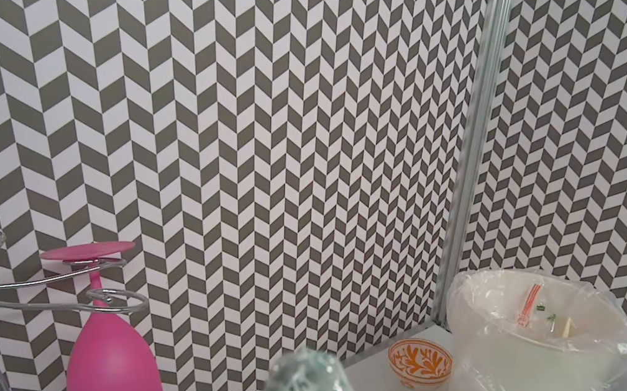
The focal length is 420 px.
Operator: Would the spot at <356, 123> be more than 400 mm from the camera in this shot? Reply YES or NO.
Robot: YES.
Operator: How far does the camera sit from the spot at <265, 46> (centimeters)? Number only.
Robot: 52
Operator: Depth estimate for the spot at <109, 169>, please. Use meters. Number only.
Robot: 0.45
